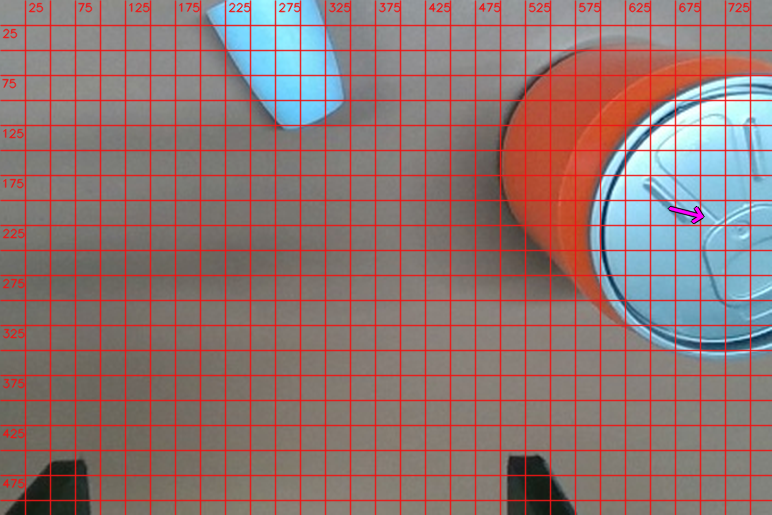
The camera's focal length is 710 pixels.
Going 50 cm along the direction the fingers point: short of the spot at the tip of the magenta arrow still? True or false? False
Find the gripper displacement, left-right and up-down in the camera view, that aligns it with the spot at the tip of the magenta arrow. Right 21 cm and up 3 cm
